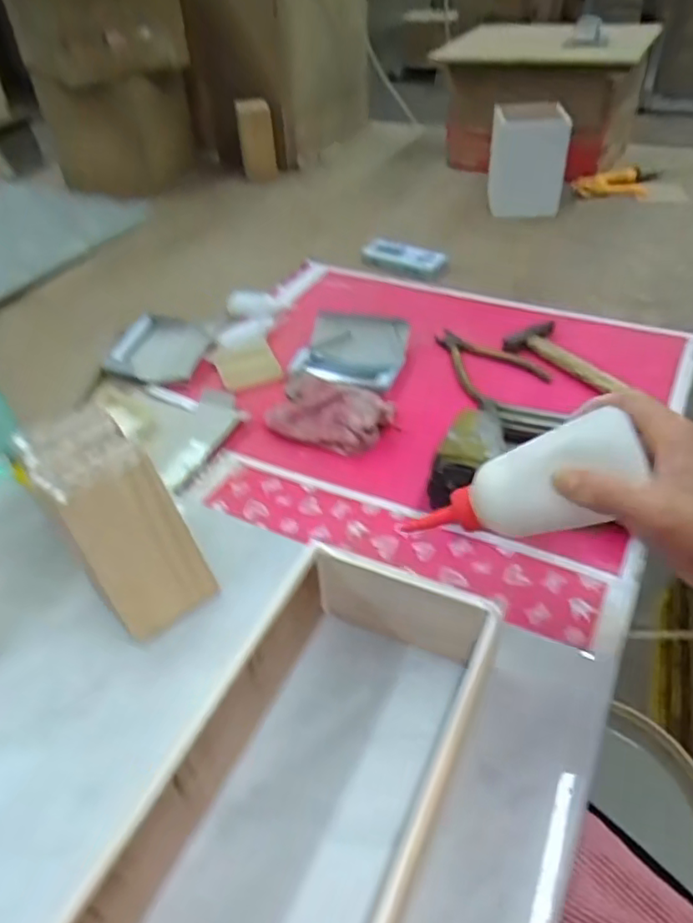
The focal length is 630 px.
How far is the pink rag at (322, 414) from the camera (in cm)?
67.4
